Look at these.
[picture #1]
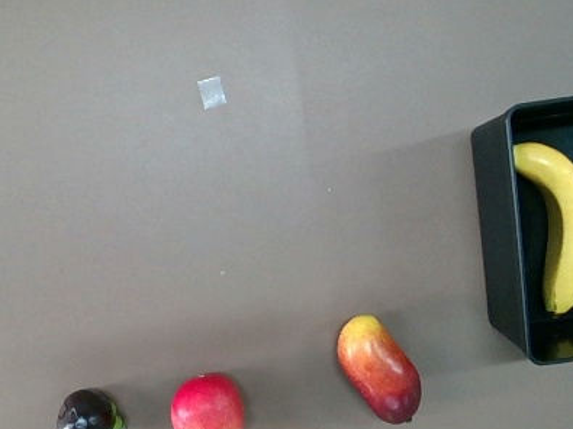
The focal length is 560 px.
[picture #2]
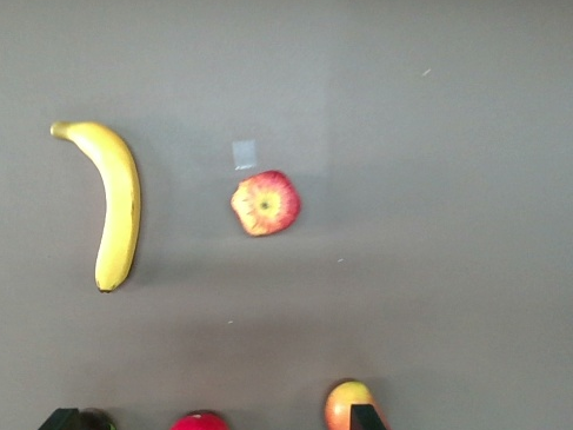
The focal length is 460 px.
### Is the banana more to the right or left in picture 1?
right

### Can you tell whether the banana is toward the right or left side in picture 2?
left

